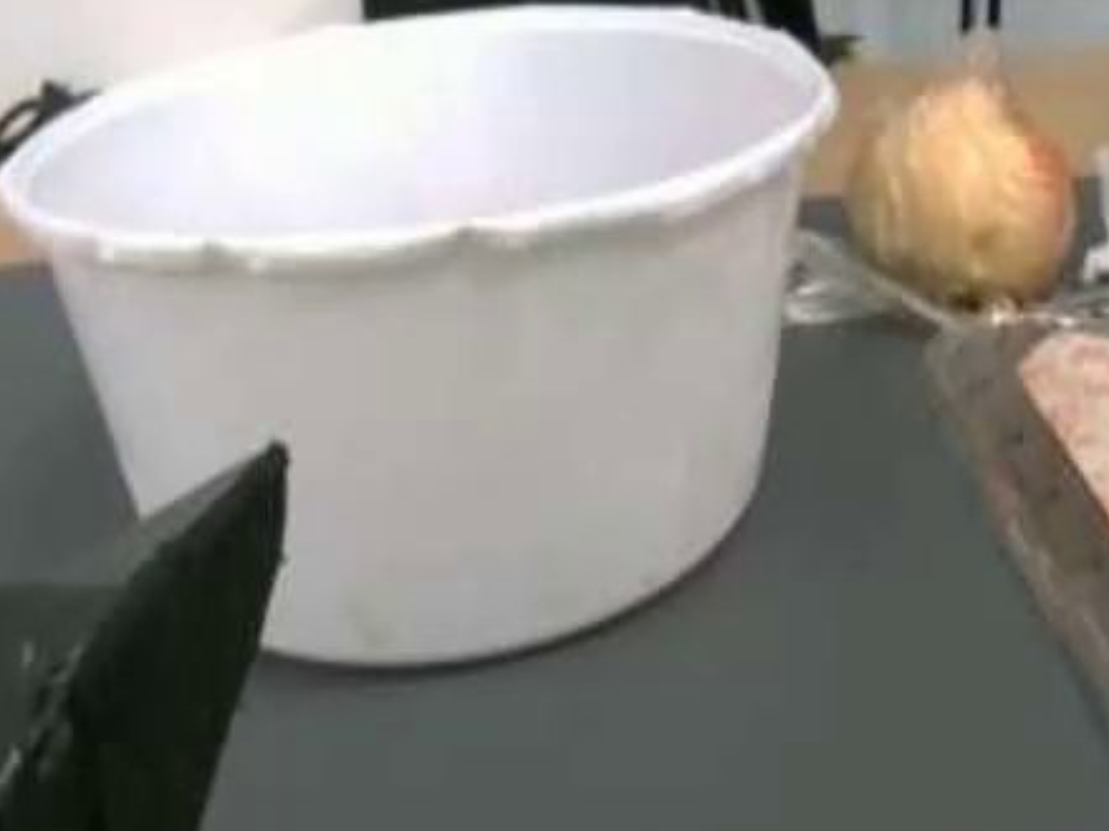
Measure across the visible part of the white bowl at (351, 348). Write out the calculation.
True span ≈ 17.6 cm
Opposite edges: (93, 377), (778, 301)
Span in the image = √((778 - 93)² + (377 - 301)²) = 689 px
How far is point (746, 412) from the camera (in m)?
0.340
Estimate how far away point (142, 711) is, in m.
0.094
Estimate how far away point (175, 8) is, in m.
0.819
